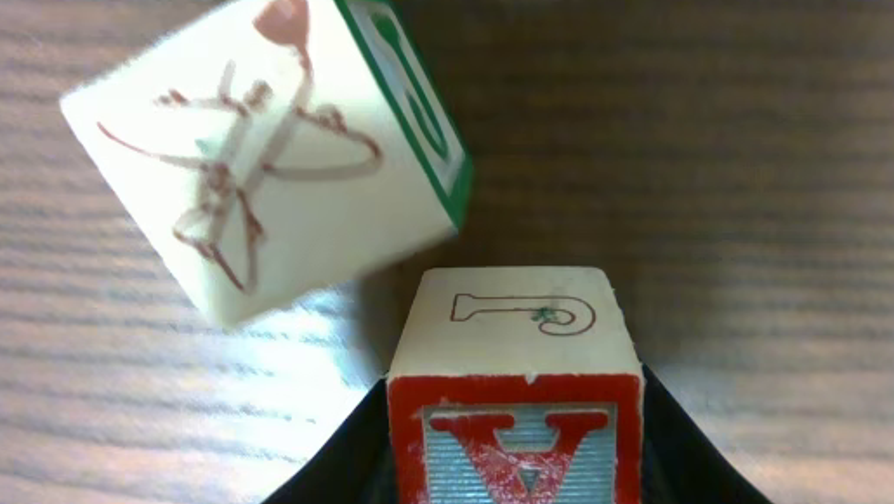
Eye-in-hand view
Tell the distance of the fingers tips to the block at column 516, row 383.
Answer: 1.2 inches from the fingertips.
